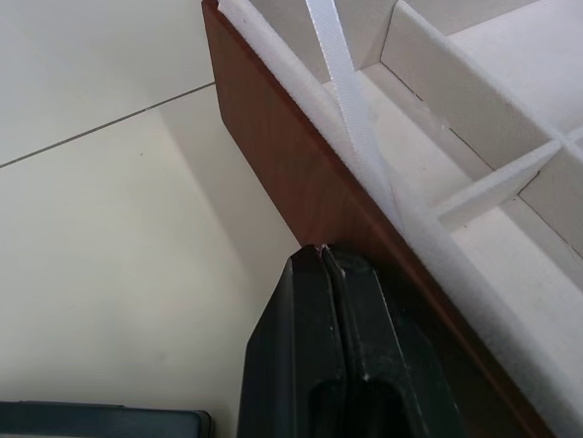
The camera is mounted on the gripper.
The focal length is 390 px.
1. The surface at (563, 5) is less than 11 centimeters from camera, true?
No.
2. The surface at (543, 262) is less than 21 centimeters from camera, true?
Yes.
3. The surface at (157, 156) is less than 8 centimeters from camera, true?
No.
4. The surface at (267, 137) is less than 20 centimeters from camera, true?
Yes.
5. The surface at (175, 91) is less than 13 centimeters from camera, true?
No.
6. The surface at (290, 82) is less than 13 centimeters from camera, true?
Yes.
